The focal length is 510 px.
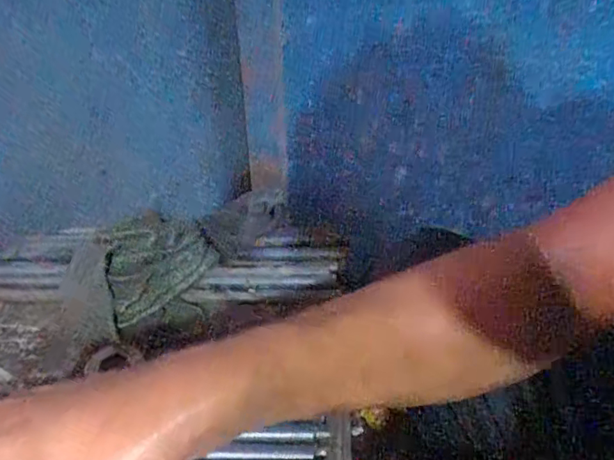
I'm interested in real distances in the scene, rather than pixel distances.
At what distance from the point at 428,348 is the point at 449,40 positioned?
0.15 m

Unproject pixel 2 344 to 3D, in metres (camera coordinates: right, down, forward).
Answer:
(-0.251, 0.094, 0.417)

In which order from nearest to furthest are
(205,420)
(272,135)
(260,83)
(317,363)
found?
(205,420), (317,363), (260,83), (272,135)

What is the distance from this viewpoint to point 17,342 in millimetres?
418

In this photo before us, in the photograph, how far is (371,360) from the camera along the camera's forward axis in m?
0.25

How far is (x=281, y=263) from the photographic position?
17.75 inches

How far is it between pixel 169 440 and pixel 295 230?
0.30m

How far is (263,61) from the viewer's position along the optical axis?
0.36 metres

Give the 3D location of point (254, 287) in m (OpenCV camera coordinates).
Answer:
(-0.045, 0.049, 0.427)

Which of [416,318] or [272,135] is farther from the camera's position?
[272,135]

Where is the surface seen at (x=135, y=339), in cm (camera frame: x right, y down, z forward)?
(-13.9, 8.9, 41.1)

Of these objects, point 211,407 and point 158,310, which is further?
point 158,310

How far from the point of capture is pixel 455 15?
19.6cm

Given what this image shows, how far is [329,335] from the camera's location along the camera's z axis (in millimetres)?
239

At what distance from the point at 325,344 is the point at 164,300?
0.22 metres

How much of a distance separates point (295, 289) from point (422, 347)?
176 mm

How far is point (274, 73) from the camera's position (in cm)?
36.4

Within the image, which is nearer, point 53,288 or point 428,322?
point 428,322

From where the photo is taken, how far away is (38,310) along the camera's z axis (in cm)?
44.5

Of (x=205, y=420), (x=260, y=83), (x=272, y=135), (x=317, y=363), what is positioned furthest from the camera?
(x=272, y=135)

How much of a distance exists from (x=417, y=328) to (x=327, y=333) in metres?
0.05

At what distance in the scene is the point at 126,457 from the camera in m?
0.19
